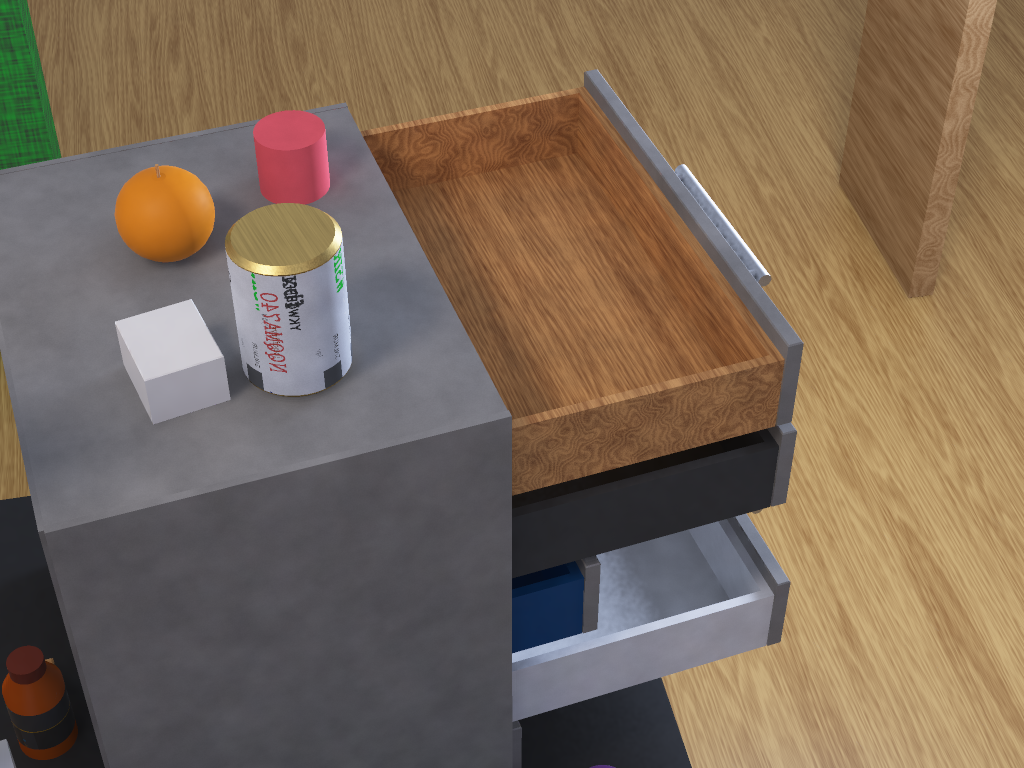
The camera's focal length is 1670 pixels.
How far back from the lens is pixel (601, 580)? about 144cm
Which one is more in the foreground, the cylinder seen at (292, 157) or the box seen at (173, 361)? the box
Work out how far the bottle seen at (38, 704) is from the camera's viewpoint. about 137cm
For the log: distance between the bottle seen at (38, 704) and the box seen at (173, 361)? about 44cm
